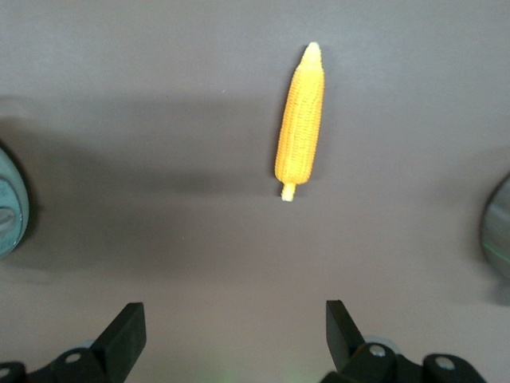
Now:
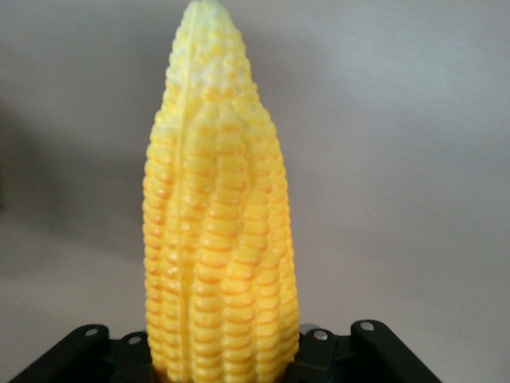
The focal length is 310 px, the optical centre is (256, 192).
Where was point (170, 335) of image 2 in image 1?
moved
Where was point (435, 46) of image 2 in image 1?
[266, 24]
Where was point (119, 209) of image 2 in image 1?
[116, 185]
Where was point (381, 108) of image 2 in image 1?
[251, 69]
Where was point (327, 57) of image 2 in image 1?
[209, 49]
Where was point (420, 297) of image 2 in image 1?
[331, 189]
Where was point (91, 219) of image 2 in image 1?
[100, 198]
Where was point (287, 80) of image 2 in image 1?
[192, 68]
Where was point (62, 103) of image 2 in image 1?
[66, 123]
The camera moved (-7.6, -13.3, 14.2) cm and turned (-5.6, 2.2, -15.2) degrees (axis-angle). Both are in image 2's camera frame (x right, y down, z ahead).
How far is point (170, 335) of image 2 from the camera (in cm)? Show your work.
In image 1: it moved, so can't triangulate
Estimated depth: about 8.9 cm
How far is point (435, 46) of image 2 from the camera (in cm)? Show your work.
In image 1: (266, 24)
Lens distortion: small
With the camera's turn undone = (266, 24) rotated by (5.6, -2.2, 15.2) degrees = (305, -9)
Disparity in x = 305 - 435 = -130 px
Pixels from centre = 305 - 256 = 49 px
Depth = (focal length * move right - pixels from centre * move ahead) / disparity = (310 * (-7.6) - 49 * 14.2) / (-130) = (-2356 - 695.8) / (-130) = -3051.8 / (-130) = 23.5 cm
